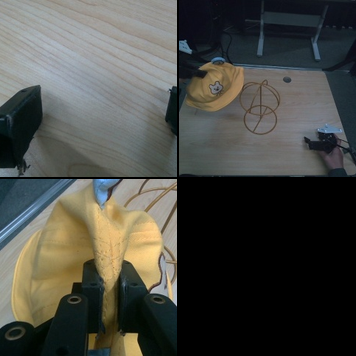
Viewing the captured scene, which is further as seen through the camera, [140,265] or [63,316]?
[140,265]

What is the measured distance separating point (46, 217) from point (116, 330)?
0.503 meters

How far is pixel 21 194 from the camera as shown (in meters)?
1.471

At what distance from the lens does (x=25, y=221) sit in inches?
52.66

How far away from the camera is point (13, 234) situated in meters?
1.290

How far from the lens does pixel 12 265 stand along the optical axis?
0.462 metres

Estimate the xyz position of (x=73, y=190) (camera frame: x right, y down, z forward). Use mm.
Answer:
(-50, -263, 573)

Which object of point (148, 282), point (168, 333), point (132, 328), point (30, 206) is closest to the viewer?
point (168, 333)

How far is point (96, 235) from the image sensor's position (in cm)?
9.4

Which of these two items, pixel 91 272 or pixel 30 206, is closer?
pixel 91 272

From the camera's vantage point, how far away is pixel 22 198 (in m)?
1.446

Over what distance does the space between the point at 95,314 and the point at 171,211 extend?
0.535m

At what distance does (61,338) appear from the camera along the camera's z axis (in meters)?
0.052

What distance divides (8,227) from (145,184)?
1.110m

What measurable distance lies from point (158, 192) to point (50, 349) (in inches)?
24.34

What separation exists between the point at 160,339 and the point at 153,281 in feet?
0.279

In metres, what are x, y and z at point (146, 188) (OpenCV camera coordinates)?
(0.193, -0.264, 0.562)

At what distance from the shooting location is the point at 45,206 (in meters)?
1.397

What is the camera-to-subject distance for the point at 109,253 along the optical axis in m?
0.094

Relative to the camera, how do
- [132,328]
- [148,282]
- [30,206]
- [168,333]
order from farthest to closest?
[30,206]
[148,282]
[132,328]
[168,333]

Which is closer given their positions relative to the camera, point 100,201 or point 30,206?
point 100,201

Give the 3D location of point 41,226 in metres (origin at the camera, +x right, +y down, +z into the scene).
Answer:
(-0.145, -0.126, 0.516)

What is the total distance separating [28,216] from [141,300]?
4.727ft
